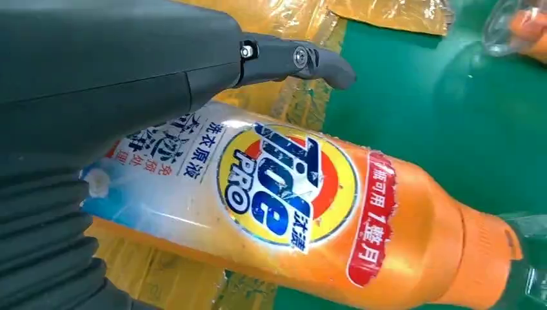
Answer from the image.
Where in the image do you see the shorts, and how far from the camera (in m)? no shorts in view
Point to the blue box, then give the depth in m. not visible
